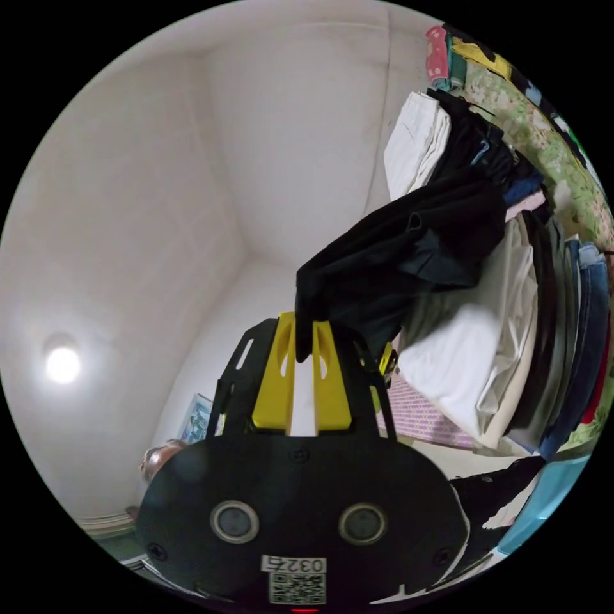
[request] From the spot at pixel [221, 366], how far is the spot at pixel [198, 364]?
Options: 0.8 m | 0.3 m
[reply] 0.3 m
[request] Would you say the spot at pixel [203, 406] sits under 0.7 m away from the camera?
Options: No | Yes
[reply] No
[request] the depth at the spot at pixel [263, 297]?
Options: 1.4 m | 4.1 m | 0.8 m | 2.4 m
[reply] 2.4 m
[request] Is the spot at pixel [352, 188] in front of the spot at pixel [226, 340], as seen from the camera?
Options: No | Yes
[reply] Yes
